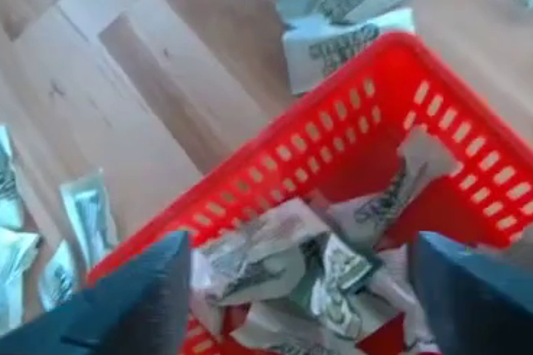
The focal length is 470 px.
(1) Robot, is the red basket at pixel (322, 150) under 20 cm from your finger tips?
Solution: Yes
